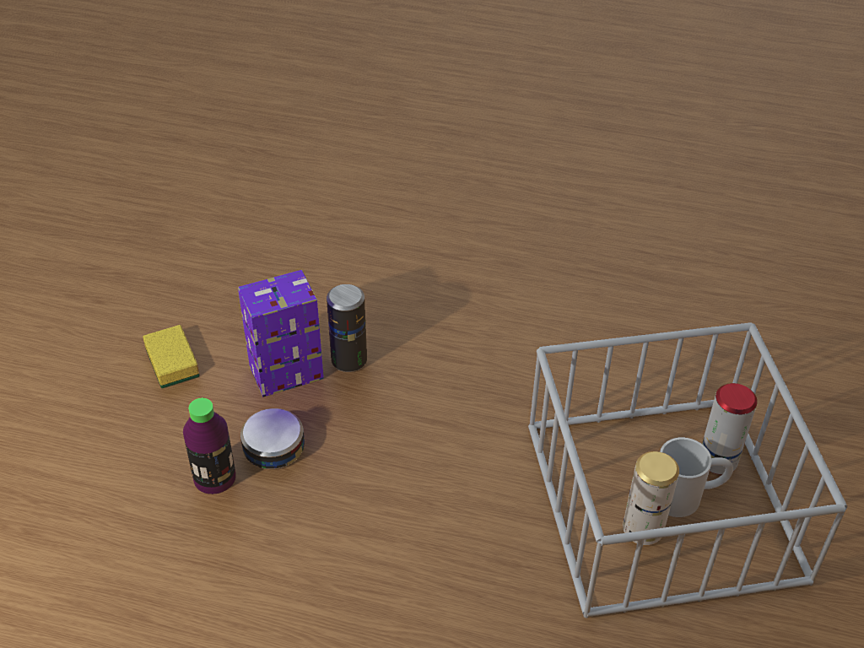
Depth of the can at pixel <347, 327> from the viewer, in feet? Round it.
It's roughly 5 ft from the lens.
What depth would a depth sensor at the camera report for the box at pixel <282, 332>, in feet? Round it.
Estimated at 5 ft.
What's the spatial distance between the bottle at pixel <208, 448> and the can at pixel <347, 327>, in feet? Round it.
About 1 ft.
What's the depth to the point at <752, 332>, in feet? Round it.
Looks like 5 ft.
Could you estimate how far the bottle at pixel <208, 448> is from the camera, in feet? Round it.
Roughly 5 ft.
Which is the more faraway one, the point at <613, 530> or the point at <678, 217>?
I'd go with the point at <678, 217>.
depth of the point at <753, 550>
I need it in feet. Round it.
Looks like 5 ft.
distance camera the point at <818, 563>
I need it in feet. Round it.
About 5 ft from the camera.
